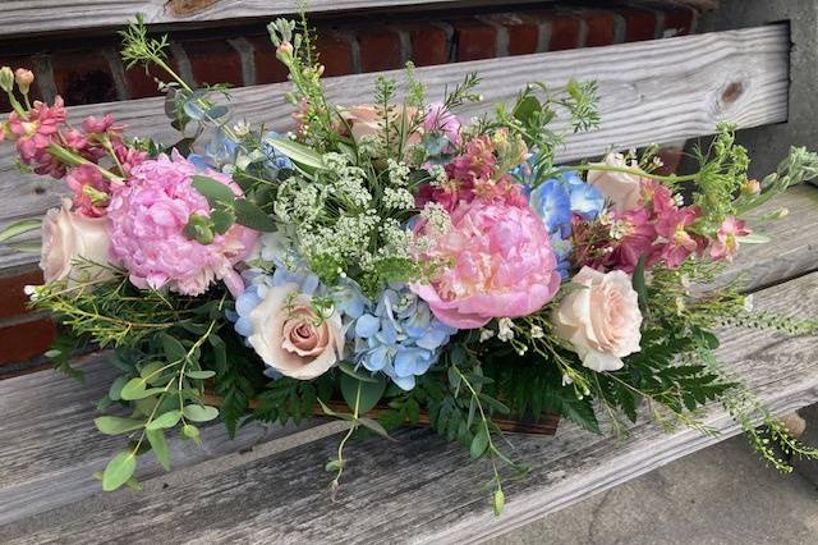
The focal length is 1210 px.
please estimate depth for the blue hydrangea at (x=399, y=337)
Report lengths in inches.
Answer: Somewhere near 39.6 inches.
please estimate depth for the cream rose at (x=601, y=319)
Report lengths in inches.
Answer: Somewhere near 39.2 inches.
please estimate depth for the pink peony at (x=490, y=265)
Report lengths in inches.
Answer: Somewhere near 38.2 inches.
